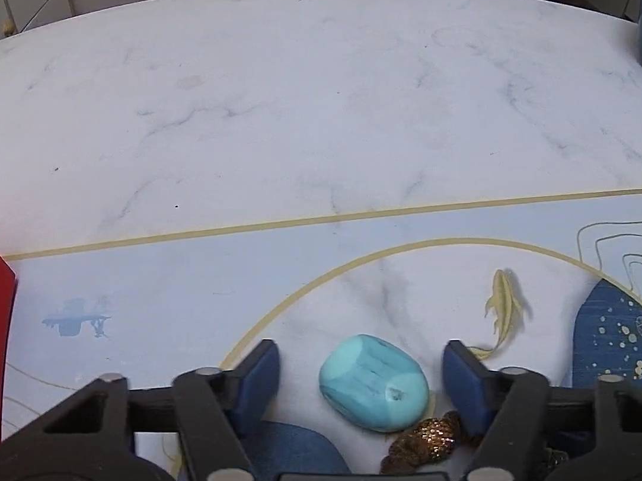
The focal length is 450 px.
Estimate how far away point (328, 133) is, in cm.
24.7
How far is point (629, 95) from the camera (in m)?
0.311
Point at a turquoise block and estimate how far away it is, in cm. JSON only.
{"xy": [370, 380], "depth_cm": 14.4}
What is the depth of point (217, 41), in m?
0.307
